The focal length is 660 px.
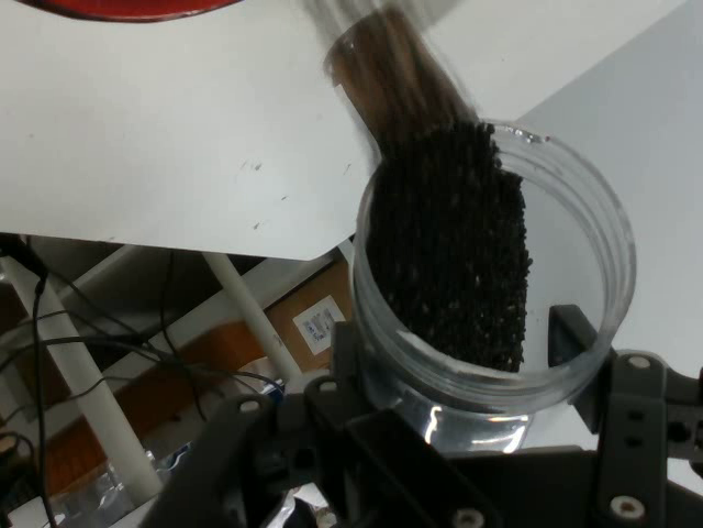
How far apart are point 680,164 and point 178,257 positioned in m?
0.947

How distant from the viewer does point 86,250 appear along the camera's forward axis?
59.06 inches

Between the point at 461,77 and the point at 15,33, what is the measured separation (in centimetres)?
40.5

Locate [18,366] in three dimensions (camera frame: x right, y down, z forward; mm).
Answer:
(-746, 231, 1498)

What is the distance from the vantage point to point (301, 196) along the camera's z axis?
622 mm

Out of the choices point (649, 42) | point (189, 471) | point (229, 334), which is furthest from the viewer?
point (229, 334)

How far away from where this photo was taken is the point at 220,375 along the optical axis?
135.7 cm

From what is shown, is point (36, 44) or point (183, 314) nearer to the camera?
point (36, 44)

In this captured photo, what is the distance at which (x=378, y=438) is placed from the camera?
11.3 cm

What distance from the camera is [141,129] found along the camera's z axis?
1.191ft

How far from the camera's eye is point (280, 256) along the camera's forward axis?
30.62 inches

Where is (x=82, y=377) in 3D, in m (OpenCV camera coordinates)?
(-0.328, 0.140, 0.816)

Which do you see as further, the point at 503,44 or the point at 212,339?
the point at 212,339

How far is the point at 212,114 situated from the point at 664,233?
27.17 inches

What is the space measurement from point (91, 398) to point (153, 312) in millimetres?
655

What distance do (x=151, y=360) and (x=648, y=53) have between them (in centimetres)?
105.6

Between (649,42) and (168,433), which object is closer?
(649,42)

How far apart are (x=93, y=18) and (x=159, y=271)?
1271 millimetres

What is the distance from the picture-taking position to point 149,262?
4.569ft

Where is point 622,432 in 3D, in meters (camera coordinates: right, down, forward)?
(0.046, 0.029, 0.114)

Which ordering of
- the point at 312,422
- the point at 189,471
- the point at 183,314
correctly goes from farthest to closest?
the point at 183,314, the point at 312,422, the point at 189,471

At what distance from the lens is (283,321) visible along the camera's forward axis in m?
1.477

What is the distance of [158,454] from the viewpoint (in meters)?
1.397
